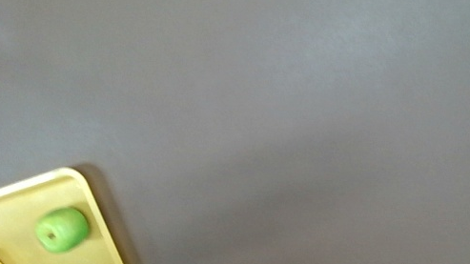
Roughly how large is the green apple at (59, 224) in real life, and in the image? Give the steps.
Physical span ≈ 7.3 cm
Edge pixels: (50, 211), (74, 246)
Span in the image = √((74 − 50)² + (246 − 211)²) = 42 px
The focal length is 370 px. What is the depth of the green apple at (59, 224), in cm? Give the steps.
Distance = focal length × physical span ÷ span in the image = 370 × 7.3 ÷ 42 = 64.3 cm
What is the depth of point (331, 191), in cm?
64.7
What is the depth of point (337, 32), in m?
0.577
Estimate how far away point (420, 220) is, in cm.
64.8
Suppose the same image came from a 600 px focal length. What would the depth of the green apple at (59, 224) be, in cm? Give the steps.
Distance = focal length × physical span ÷ span in the image = 600 × 7.3 ÷ 42 = 104.3 cm
